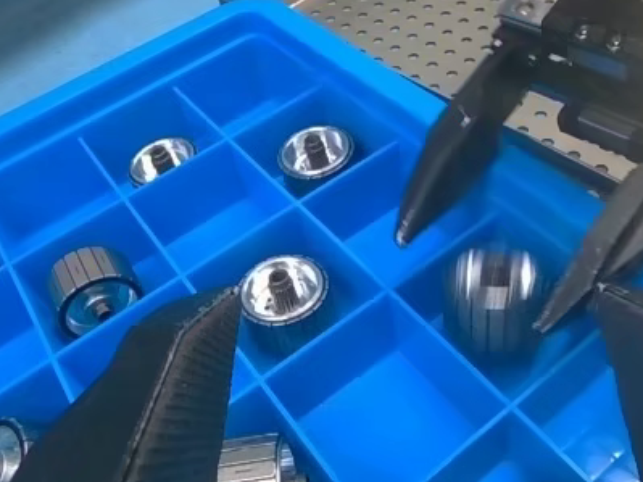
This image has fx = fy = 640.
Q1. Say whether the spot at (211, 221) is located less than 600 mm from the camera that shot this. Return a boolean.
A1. True

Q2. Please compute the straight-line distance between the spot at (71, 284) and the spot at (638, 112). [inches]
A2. 8.3 in

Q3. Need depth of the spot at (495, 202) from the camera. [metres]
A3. 0.229 m

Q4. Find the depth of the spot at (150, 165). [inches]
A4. 12.0 in

